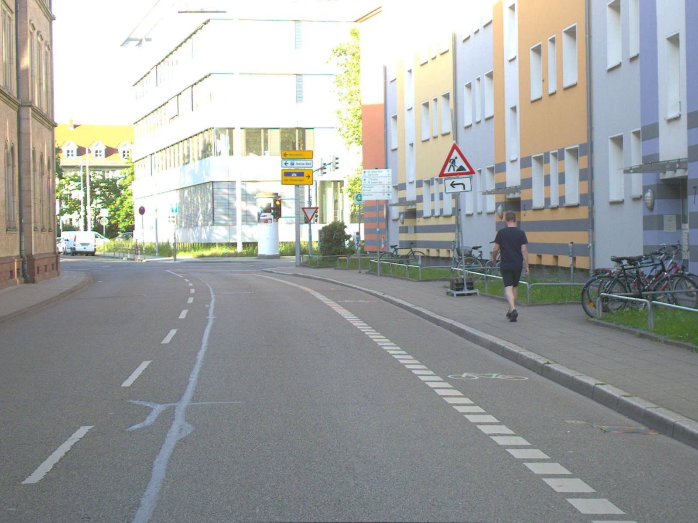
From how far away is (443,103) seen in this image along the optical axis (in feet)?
174

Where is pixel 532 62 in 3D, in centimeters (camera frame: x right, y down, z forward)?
(494, -532, 4012)

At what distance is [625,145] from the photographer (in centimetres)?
3124

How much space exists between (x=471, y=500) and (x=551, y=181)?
3024 centimetres

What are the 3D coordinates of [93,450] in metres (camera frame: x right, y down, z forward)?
(-1.89, 1.39, 11.05)

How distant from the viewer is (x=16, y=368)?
1831 centimetres

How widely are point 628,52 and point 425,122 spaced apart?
2567 cm

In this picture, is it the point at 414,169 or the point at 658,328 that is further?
the point at 414,169

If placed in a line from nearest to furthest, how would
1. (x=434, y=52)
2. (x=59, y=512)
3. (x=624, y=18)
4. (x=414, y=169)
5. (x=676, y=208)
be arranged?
(x=59, y=512) → (x=676, y=208) → (x=624, y=18) → (x=434, y=52) → (x=414, y=169)

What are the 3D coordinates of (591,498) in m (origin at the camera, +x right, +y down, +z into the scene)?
(1.46, 1.42, 9.01)

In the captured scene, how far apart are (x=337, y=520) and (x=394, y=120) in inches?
2548

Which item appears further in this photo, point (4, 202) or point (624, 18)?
point (4, 202)

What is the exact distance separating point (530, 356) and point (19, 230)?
2965cm

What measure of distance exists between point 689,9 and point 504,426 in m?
15.6

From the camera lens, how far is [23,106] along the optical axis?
46879 millimetres

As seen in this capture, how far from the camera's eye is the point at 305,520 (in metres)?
8.20

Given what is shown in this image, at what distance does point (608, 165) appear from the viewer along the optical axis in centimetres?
3264

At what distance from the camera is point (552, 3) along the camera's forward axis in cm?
3757

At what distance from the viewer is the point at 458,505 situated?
8.75m

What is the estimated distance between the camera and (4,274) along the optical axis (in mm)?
41508

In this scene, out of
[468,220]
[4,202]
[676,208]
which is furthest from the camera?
[468,220]

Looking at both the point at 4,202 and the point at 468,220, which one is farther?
the point at 468,220

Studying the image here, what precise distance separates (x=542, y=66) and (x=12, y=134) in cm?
1596
